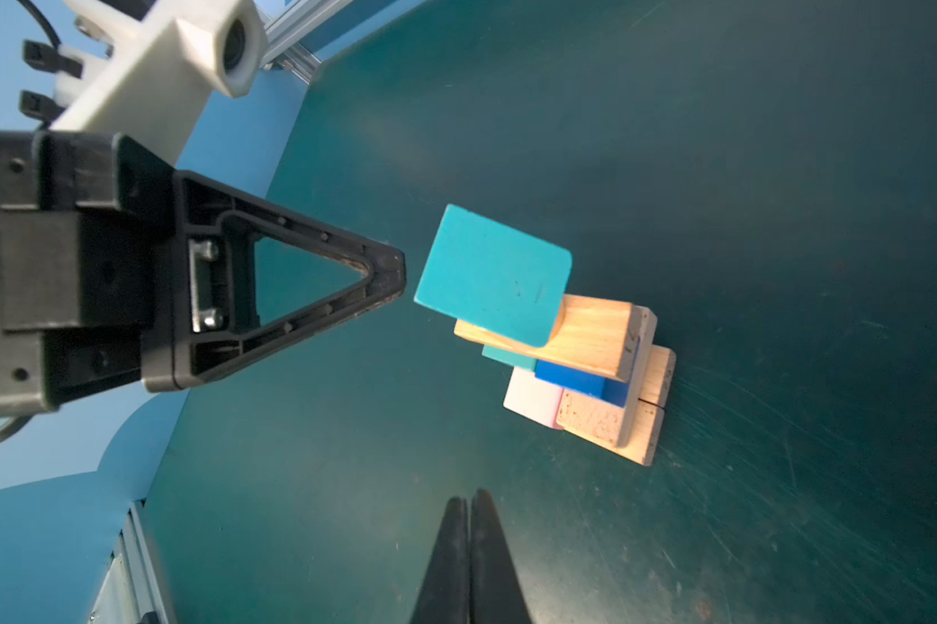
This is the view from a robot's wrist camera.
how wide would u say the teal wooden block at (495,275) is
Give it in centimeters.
Something like 2.9 cm.
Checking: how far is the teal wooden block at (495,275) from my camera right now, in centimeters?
Depth: 11.3 cm.
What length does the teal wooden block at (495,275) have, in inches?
That's around 1.6 in.
